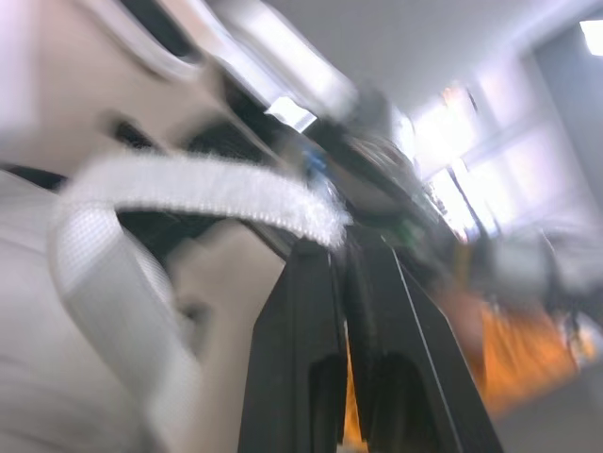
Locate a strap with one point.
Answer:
(189, 184)

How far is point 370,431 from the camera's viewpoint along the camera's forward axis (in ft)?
0.205

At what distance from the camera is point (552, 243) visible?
0.308 meters

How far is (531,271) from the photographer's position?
0.299 m

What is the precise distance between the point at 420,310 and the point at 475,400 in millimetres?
16

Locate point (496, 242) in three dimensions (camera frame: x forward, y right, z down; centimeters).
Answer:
(31.9, 16.6, 1.5)

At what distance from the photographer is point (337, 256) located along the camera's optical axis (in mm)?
74

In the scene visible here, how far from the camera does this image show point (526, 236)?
1.057 ft

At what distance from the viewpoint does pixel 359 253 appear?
0.073 metres

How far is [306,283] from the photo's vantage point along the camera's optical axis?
6.8 cm

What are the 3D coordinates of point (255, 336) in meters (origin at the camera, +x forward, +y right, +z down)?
(0.063, -0.008, 0.019)

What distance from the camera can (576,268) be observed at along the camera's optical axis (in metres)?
0.288
